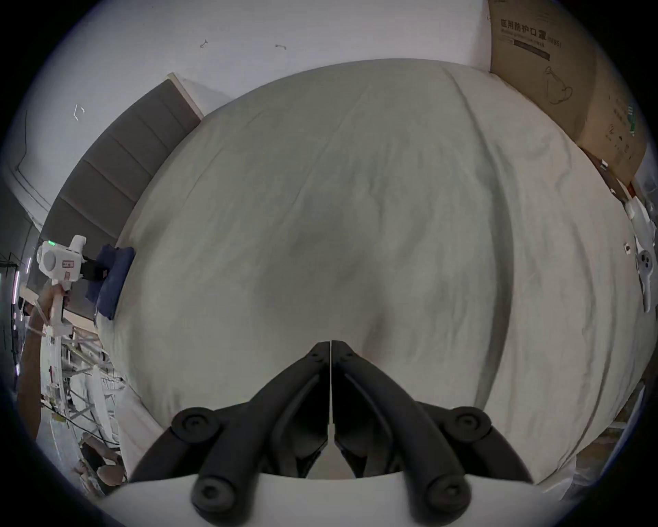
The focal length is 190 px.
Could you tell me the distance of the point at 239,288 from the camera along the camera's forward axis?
18.0 cm

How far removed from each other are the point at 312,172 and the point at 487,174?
0.21 metres

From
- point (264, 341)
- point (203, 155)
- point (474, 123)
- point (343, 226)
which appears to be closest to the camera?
point (264, 341)

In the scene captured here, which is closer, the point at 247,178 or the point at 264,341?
the point at 264,341

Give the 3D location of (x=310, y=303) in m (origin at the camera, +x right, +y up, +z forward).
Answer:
(-0.015, -0.032, 0.155)

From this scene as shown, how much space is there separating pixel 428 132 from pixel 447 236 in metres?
0.17

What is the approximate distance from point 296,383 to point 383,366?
7.8cm

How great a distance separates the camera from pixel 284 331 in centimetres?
15.1

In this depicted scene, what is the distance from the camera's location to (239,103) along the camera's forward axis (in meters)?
0.56

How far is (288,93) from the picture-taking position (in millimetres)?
424

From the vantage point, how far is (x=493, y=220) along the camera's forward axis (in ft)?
0.46

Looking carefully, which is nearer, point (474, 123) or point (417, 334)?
point (417, 334)

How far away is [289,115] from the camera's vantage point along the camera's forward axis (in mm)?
328

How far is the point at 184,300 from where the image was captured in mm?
196

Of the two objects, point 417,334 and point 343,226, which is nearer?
point 417,334

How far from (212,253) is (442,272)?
9.64 inches

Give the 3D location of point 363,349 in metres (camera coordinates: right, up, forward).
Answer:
(0.025, -0.062, 0.130)

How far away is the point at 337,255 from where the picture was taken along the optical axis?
16.6cm

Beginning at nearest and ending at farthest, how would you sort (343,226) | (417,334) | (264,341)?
(417,334) < (264,341) < (343,226)

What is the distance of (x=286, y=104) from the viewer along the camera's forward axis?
0.37 meters

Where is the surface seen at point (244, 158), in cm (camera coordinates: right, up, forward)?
(-14.9, 18.4, 28.9)

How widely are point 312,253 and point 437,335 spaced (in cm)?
12.3

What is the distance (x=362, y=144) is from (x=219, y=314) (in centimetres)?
26.2
